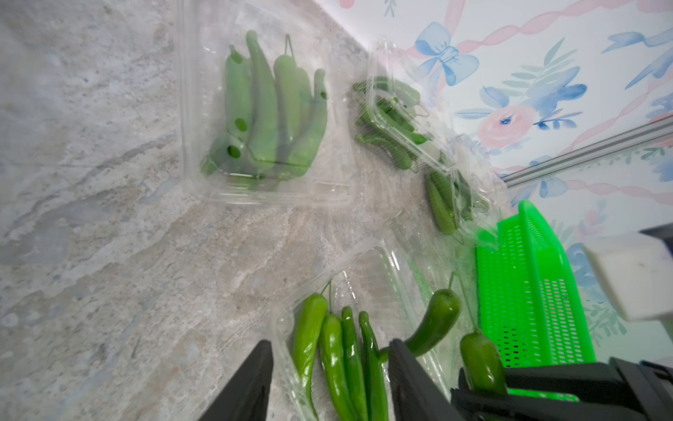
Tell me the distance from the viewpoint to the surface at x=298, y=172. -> Estimated at 19.9 centimetres.
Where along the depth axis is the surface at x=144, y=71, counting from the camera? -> I'd say 18.5 centimetres.
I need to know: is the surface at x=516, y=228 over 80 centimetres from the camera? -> No.
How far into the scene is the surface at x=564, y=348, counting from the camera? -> It's about 45.7 centimetres away.
